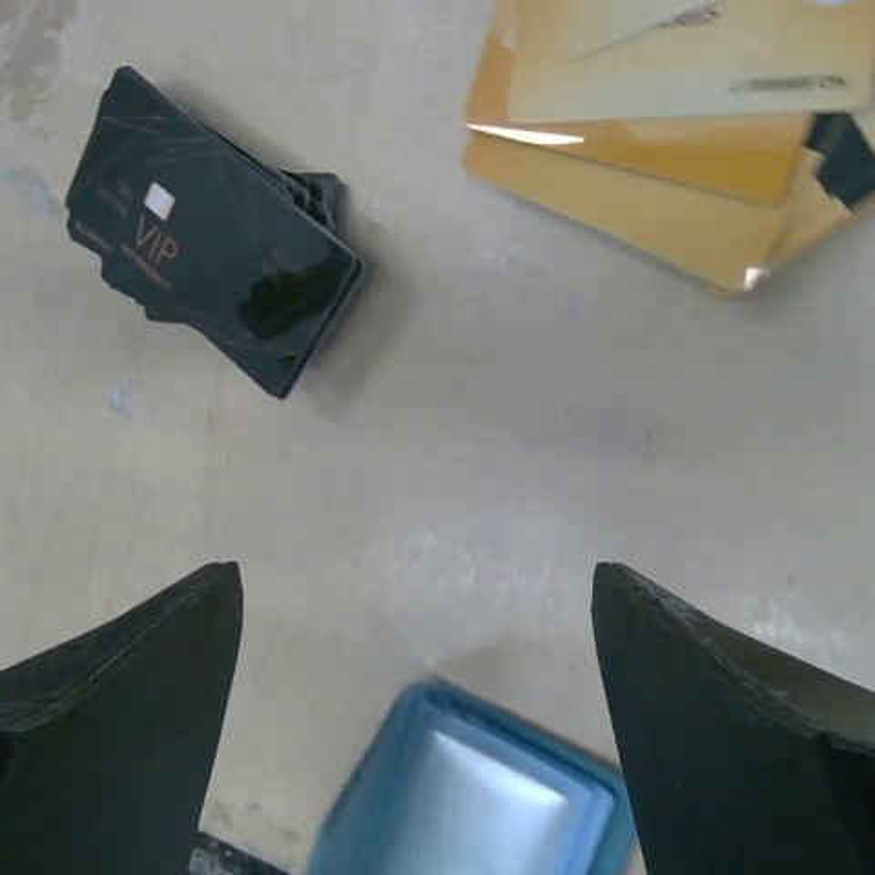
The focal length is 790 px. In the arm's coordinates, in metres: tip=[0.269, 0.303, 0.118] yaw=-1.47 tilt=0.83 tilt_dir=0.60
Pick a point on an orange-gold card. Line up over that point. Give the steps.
Orange-gold card: pixel (781, 55)
Going straight down, the gripper lands at: (576, 499)
Error right in the picture: about 0.055 m
Error up in the picture: about 0.113 m
Picture right, in the arm's axes = (cos(yaw), sin(yaw)) = (cos(-1.47), sin(-1.47)) = (0.101, -0.995)
Picture up, in the arm's axes = (-sin(yaw), cos(yaw)) = (0.995, 0.101)
Move = error right * picture right + error up * picture up = 0.055 * (0.101, -0.995) + 0.113 * (0.995, 0.101) = (0.118, -0.043) m
New position = tip + move = (0.269, 0.303) + (0.118, -0.043) = (0.387, 0.260) m
Distance to move = sqrt(0.118^2 + (-0.043)^2) = 0.126 m
Lined up before moving (within 0.02 m)? 0.126 >= 0.02, so no
